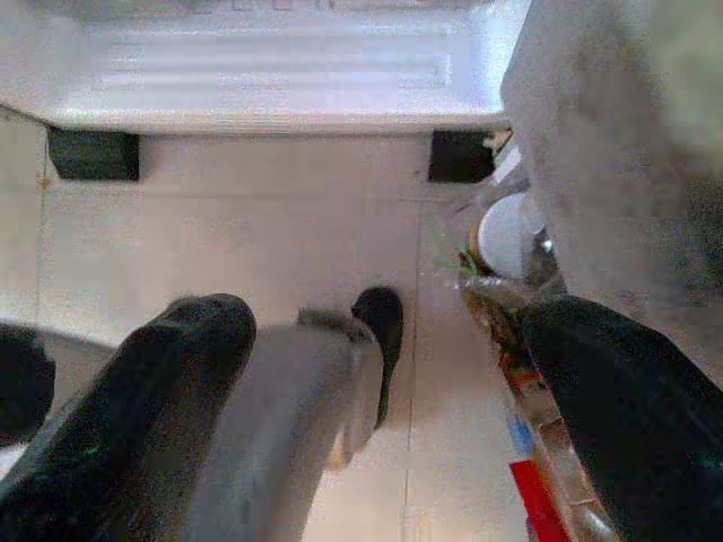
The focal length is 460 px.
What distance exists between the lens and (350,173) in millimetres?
614

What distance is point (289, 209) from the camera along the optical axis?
2.051 ft

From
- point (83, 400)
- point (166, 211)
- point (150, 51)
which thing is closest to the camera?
point (83, 400)

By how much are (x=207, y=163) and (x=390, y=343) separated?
0.351 metres

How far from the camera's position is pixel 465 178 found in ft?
1.947

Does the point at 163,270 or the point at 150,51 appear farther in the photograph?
the point at 163,270

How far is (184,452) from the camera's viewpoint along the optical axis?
0.073m

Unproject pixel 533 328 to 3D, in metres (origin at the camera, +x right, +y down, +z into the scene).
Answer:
(0.038, 0.013, 0.099)

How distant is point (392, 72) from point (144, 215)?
15.60 inches

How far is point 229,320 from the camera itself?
0.092m

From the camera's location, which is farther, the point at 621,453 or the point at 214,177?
the point at 214,177

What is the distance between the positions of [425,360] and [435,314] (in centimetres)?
6.4

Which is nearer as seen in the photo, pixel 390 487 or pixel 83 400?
pixel 83 400

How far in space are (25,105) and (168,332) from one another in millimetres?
666

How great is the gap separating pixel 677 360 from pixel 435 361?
0.566 m

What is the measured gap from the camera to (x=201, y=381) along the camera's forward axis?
3.05 inches

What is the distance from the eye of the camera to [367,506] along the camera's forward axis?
0.629 meters

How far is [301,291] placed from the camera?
0.629 metres

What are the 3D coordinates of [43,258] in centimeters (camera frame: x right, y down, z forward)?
(-46.5, -1.3, 67.4)

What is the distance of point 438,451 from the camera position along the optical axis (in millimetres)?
620

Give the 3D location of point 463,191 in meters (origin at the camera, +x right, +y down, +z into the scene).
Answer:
(0.136, -0.099, 0.601)

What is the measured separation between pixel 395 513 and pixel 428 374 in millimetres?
196

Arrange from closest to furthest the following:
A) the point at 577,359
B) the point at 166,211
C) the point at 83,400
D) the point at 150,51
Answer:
the point at 83,400 < the point at 577,359 < the point at 150,51 < the point at 166,211
